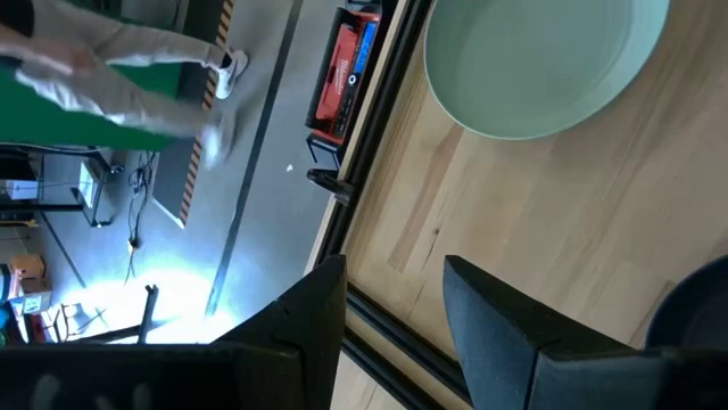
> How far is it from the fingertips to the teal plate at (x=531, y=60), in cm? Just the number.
32.2
